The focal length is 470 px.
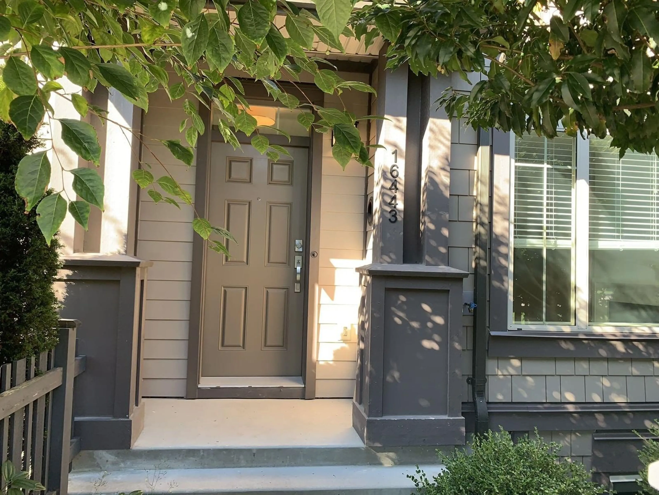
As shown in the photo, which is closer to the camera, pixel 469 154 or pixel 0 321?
pixel 0 321

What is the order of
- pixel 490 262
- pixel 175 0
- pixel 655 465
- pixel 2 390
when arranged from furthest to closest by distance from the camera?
pixel 490 262
pixel 655 465
pixel 2 390
pixel 175 0

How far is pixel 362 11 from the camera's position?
1848mm

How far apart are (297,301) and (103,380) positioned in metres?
1.61

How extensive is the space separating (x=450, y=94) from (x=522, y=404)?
2211 millimetres

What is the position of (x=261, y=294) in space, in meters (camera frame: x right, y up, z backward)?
(-0.56, -0.39, -3.92)

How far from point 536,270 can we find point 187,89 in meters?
2.86

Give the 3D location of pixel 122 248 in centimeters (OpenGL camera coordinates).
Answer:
(-128, 0, -290)

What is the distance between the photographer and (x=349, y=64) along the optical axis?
148 inches

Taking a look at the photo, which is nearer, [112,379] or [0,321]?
[0,321]

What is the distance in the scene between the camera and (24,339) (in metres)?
1.75

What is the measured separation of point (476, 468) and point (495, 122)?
158 cm

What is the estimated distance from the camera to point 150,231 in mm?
3621

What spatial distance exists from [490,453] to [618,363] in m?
1.77

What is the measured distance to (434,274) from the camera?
300 cm

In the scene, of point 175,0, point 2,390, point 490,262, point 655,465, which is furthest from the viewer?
point 490,262

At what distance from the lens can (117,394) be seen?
276cm

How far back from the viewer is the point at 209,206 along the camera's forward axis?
3.82 metres

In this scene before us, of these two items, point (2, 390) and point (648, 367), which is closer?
point (2, 390)

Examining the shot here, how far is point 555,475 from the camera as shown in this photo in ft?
7.20

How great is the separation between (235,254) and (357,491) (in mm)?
2038

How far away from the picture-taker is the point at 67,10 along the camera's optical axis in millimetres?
1053

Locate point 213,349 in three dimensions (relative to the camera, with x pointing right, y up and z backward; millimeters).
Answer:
(-944, -832, -3832)
